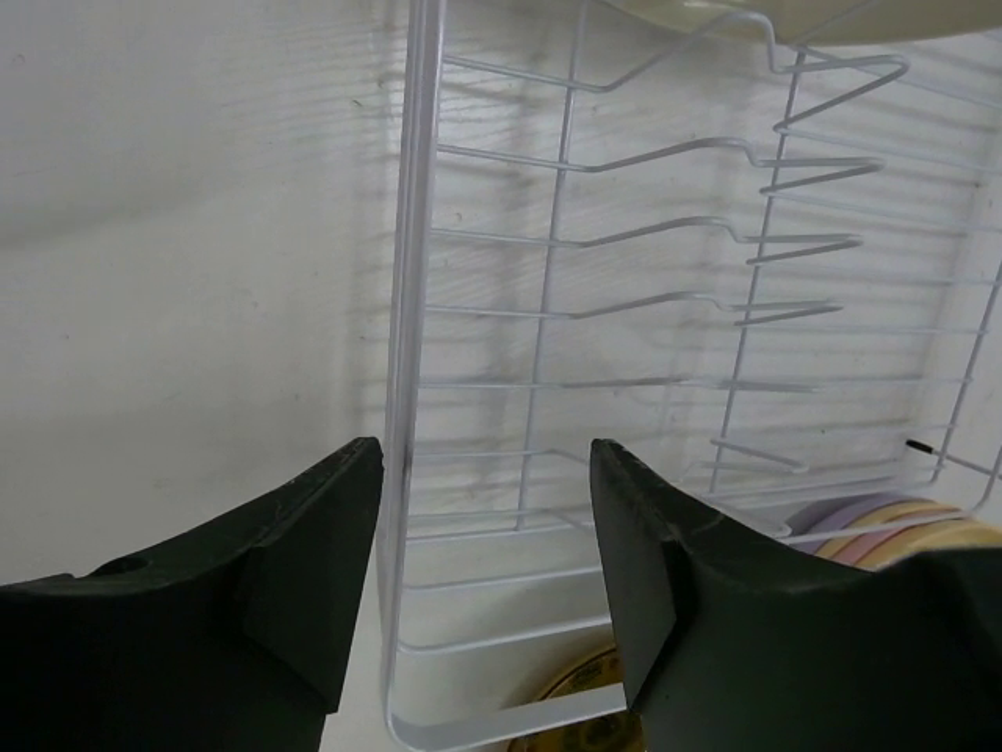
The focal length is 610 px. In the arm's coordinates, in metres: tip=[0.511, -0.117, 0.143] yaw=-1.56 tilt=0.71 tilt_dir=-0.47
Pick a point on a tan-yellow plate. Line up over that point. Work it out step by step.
Tan-yellow plate: at (885, 22)
Going straight down, the gripper lands at: (384, 351)
Offset right in the image ≈ 0.198 m
Offset up in the image ≈ 0.129 m
Image right, in the arm's axes = (cos(yaw), sin(yaw)) = (cos(-1.56), sin(-1.56)) = (0.011, -1.000)
Image up, in the arm's axes = (-sin(yaw), cos(yaw)) = (1.000, 0.011)
Move = offset right * image right + offset up * image up = 0.198 * (0.011, -1.000) + 0.129 * (1.000, 0.011) = (0.131, -0.197) m
Goal = tip + move = (0.511, -0.117) + (0.131, -0.197) = (0.642, -0.314) m
Distance to move = sqrt(0.131^2 + (-0.197)^2) = 0.237 m
Lined up to begin with (within 0.02 m)? 0.237 >= 0.02, so no
